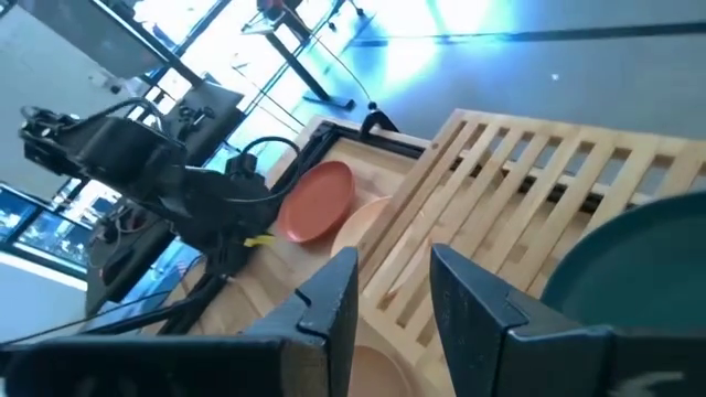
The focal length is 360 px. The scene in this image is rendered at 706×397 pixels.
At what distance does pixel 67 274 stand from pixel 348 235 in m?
3.622

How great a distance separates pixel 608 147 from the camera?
11.47 inches

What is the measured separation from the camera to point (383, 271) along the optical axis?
35.6 cm

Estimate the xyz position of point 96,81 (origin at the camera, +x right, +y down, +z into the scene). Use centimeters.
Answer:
(-198.9, -88.9, 266.7)

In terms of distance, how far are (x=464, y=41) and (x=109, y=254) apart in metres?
2.219

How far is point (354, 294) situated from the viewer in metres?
0.086

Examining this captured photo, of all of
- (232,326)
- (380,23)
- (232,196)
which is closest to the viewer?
(232,196)

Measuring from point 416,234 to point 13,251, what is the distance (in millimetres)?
3867

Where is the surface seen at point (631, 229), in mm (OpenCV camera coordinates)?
(163, 19, 212)

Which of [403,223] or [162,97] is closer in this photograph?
[403,223]

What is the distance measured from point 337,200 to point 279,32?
2588 mm

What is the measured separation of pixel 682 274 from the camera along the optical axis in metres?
0.197

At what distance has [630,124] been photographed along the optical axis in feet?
4.390

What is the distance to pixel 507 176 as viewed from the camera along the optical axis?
0.332m

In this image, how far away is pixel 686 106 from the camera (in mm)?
1255

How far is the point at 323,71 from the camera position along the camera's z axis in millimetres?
3341

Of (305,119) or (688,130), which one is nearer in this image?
(688,130)

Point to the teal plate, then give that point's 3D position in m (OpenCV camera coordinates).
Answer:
[634,265], at (0.163, 0.039, 0.210)
